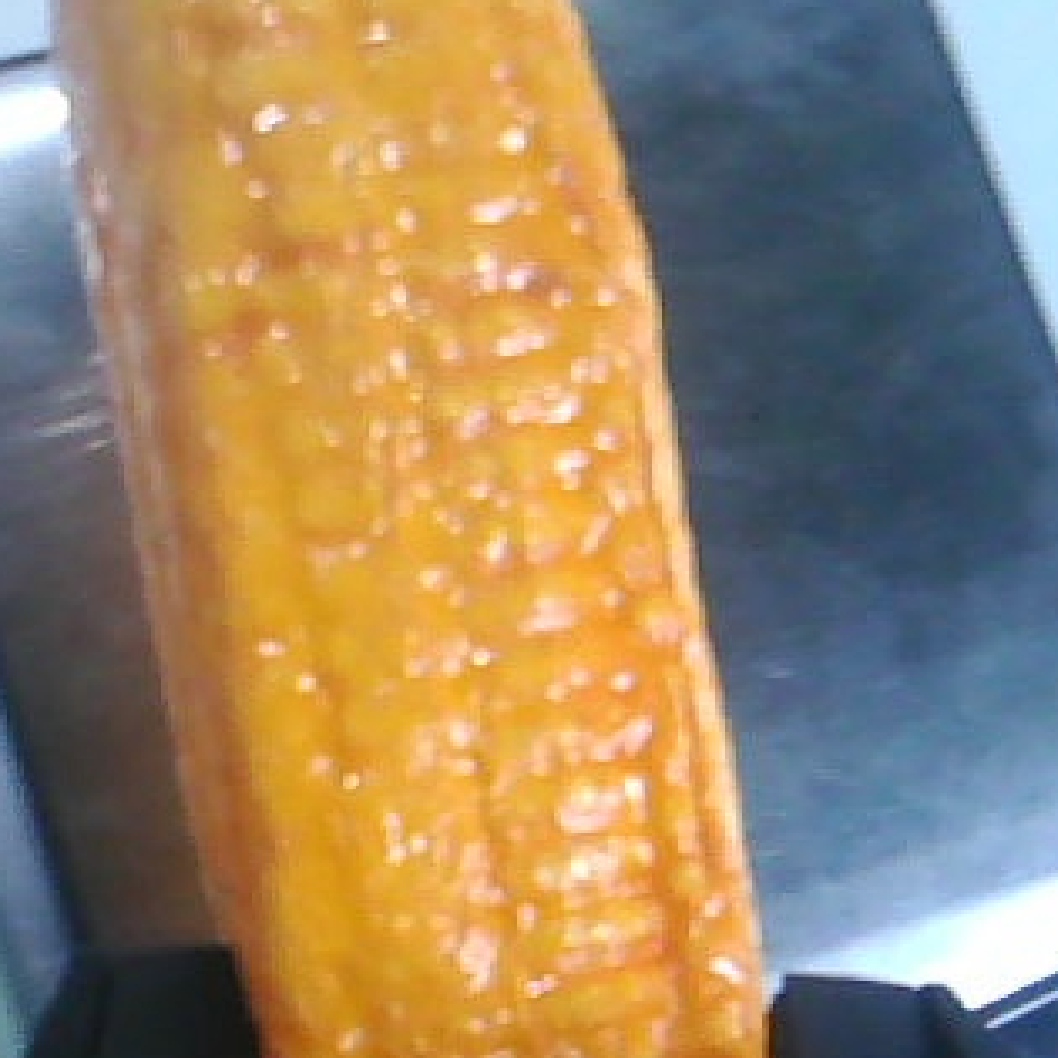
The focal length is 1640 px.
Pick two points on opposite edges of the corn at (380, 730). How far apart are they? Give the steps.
True span ≈ 3.5 cm
Endpoints: (175, 767), (718, 672)
Apparent span = sqrt((718 - 175)^2 + (767 - 672)^2) = 551 px
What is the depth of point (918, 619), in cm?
20.2
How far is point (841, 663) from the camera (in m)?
0.199
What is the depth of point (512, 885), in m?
0.094
